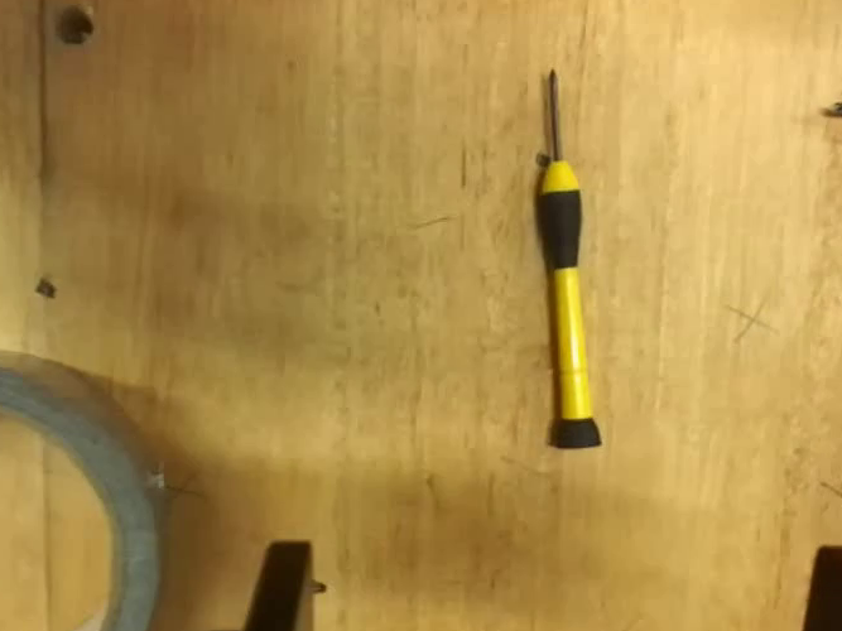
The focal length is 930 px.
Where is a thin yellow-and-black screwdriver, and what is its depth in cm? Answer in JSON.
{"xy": [557, 191], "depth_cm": 26.5}
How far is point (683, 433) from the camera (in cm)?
29.6
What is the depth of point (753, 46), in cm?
28.0
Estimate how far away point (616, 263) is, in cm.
28.3
